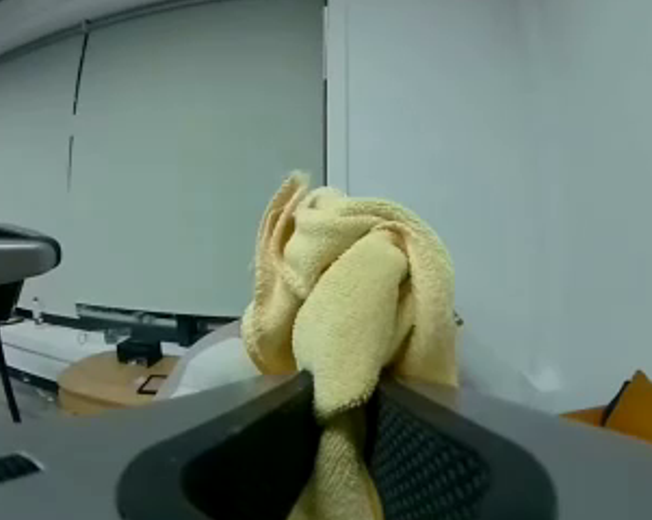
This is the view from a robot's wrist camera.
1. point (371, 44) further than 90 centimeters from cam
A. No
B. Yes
B. Yes
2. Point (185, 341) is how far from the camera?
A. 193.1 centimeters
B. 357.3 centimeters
A. 193.1 centimeters
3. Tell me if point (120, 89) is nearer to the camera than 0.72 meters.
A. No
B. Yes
A. No
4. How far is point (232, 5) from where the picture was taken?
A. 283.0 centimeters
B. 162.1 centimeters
B. 162.1 centimeters
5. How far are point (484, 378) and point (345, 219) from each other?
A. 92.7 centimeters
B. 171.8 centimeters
B. 171.8 centimeters
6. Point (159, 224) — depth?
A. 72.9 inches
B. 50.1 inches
A. 72.9 inches
